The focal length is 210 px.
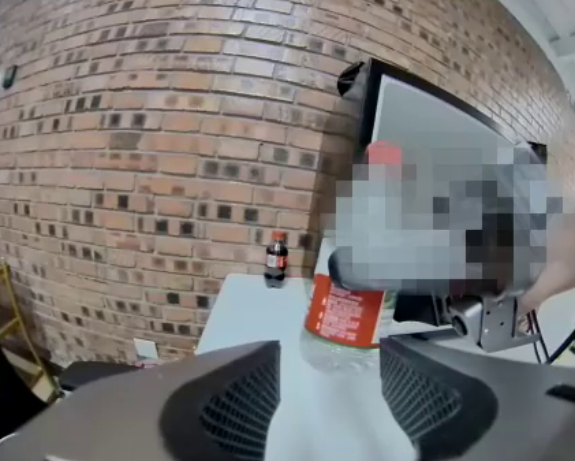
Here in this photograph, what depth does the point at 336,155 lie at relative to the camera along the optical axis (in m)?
0.371

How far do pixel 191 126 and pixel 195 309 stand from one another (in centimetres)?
56.2

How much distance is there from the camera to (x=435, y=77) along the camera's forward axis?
527mm

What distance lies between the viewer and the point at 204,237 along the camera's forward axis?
0.607m

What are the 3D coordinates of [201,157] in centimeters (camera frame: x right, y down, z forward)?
(-24.3, -20.0, 55.6)

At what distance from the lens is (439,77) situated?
52.7cm

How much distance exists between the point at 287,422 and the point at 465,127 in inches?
21.17

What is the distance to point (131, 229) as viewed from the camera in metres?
0.583

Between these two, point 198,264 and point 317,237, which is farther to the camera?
point 198,264

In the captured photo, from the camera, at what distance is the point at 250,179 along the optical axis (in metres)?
0.579

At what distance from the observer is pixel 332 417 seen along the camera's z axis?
0.709 feet

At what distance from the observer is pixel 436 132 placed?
0.315 meters

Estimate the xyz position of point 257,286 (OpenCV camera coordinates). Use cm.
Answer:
(-8.7, 15.7, 57.3)

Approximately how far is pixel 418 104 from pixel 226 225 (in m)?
0.546

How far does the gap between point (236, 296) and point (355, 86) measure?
51.5 centimetres

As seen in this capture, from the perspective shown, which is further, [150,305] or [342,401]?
[150,305]

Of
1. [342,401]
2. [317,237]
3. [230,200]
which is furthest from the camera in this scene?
[230,200]

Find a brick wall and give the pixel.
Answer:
(145, 101)
